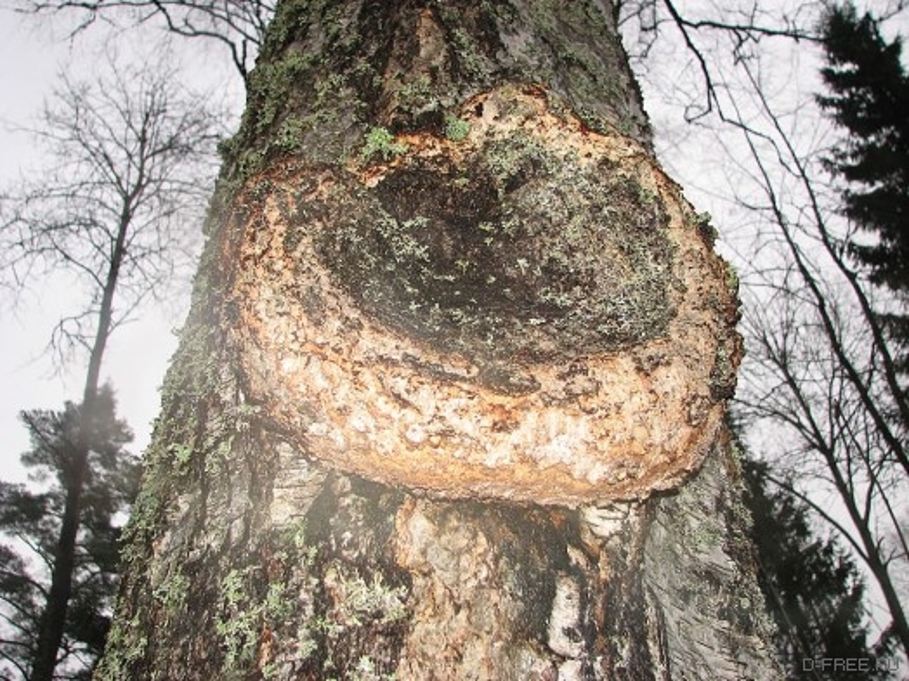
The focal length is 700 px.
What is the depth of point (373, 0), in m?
0.690
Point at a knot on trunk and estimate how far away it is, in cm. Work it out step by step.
Position in the image: (490, 309)
Opposite edges: (240, 271), (739, 350)
Apparent span = √((739 - 240)² + (350 - 271)²) = 505 px
Real span ≈ 36.0 cm
Distance = focal length × real span / apparent span = 700 × 36.0 / 505 = 49.9 cm
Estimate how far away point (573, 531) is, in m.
0.482
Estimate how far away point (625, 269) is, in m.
0.541
